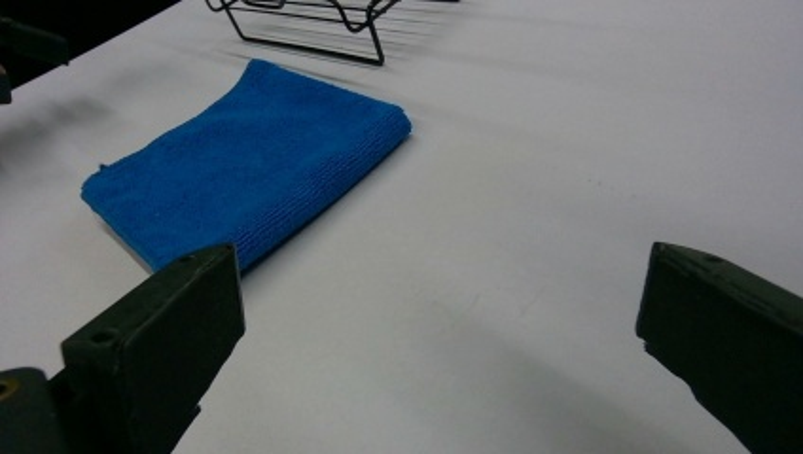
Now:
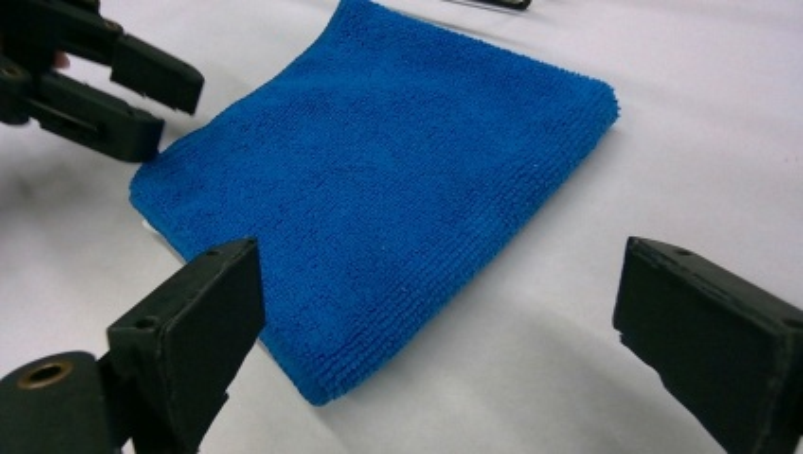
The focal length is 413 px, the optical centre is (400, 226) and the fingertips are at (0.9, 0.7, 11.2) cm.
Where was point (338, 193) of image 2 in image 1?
[222, 184]
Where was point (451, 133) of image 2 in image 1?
[302, 143]
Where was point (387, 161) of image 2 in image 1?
[258, 163]
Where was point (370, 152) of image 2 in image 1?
[249, 158]
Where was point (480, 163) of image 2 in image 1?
[312, 159]
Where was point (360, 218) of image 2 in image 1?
[233, 197]
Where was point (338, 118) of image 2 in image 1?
[233, 138]
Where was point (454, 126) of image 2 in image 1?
[304, 139]
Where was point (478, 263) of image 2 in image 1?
[293, 214]
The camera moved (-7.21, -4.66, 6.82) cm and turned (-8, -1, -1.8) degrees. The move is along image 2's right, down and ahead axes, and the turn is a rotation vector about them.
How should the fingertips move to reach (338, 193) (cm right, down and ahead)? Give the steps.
In image 1: (222, 184)
Lens distortion: small
With the camera's turn undone = (222, 184) rotated by (8, 1, 1.8) degrees = (228, 119)
Parallax in x = 228 − 338 = -110 px
Pixels from centre = 228 − 400 = -172 px
Depth = (focal length × move right − pixels from centre × move ahead) ÷ parallax = (413 × (-7.21) − (-172) × 6.82) ÷ (-110) = (-2977.73 − (-1173.04)) ÷ (-110) = -1804.69 ÷ (-110) = 16.4 cm
Right of the camera = (x − centre x) × depth ÷ focal length = (338 − 400) × 16.4 ÷ 413 = -2.5 cm
Down from the camera = (y − centre y) × depth ÷ focal length = (193 − 226) × 16.4 ÷ 413 = -1.3 cm
From the fingertips = (right, down, depth) − fingertips = (-2.5, -1.3, 16.4) − (0.9, 0.7, 11.2) = (-3.4, -2.0, 5.2) cm
Between the fingers? no
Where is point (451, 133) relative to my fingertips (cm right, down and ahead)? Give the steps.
In image 1: (302, 143)
Lens distortion: small
With the camera's turn undone = (302, 143) rotated by (8, 1, 1.8) degrees = (310, 78)
Parallax in x = 310 − 451 = -141 px
Pixels from centre = 310 − 400 = -90 px
Depth = (focal length × move right − pixels from centre × move ahead) ÷ parallax = (413 × (-7.21) − (-90) × 6.82) ÷ (-141) = (-2977.73 − (-613.8)) ÷ (-141) = -2363.93 ÷ (-141) = 16.8 cm
Right of the camera = (x − centre x) × depth ÷ focal length = (451 − 400) × 16.8 ÷ 413 = 2.1 cm
Down from the camera = (y − centre y) × depth ÷ focal length = (133 − 226) × 16.8 ÷ 413 = -3.8 cm
From the fingertips = (right, down, depth) − fingertips = (2.1, -3.8, 16.8) − (0.9, 0.7, 11.2) = (1.2, -4.5, 5.6) cm
Between the fingers? no
